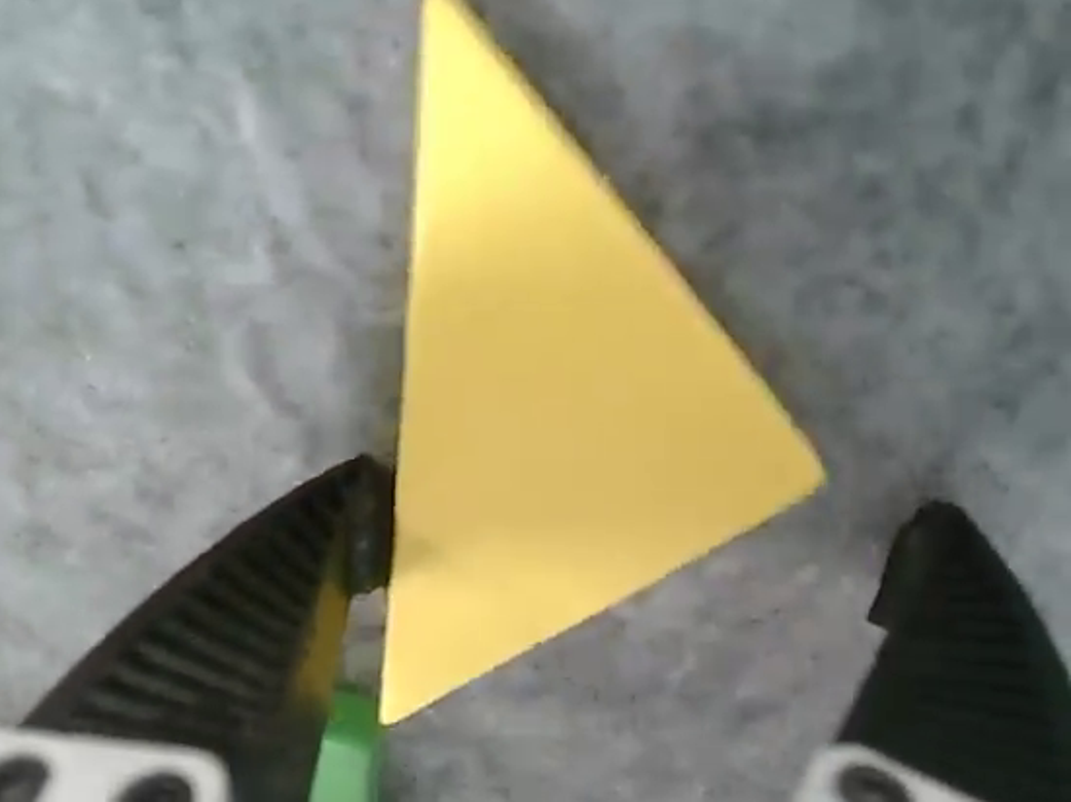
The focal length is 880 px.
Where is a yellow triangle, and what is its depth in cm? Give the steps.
Pixel: (592, 437)
Edges: (408, 352), (754, 373)
Size in pixels = sqrt((754 - 408)^2 + (373 - 352)^2) = 347 px
True size: about 3.8 cm
Distance from the camera = focal length * true size / size in pixels = 880 * 3.8 / 347 = 9.6 cm
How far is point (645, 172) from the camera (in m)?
0.089
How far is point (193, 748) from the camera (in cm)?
7.7
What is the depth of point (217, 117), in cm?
8.8
